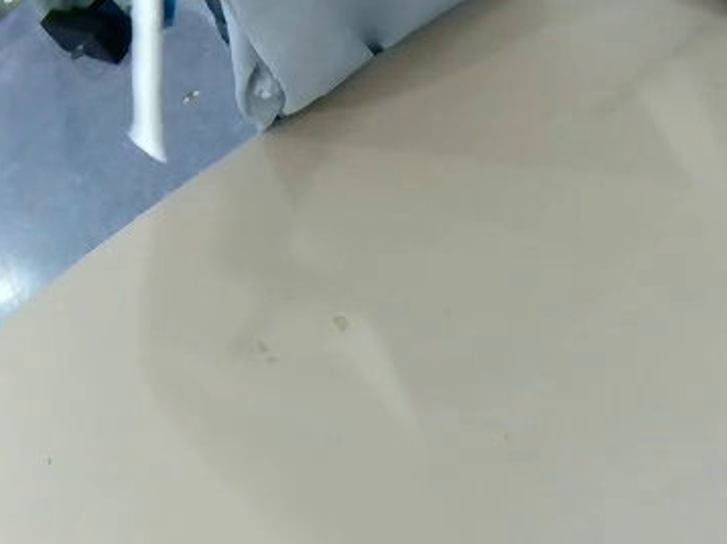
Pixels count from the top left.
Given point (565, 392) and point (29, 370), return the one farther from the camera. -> Point (29, 370).
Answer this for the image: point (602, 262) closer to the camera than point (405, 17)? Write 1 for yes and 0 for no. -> 1
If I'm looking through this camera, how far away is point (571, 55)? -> 0.556 meters.
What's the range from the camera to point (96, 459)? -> 0.497 meters.
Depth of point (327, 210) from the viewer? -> 0.541 meters.
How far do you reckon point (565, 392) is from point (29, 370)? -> 0.407 meters.
